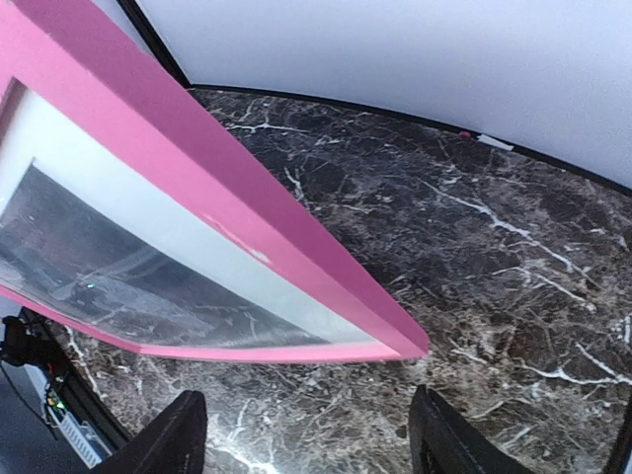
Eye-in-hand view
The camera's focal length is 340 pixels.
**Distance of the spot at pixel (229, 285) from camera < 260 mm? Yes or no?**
yes

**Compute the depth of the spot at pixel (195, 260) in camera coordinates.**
~157 mm

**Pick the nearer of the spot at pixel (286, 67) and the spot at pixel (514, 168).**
the spot at pixel (514, 168)

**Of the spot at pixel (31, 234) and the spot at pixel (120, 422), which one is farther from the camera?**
the spot at pixel (120, 422)

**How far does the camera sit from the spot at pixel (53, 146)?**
~91 mm

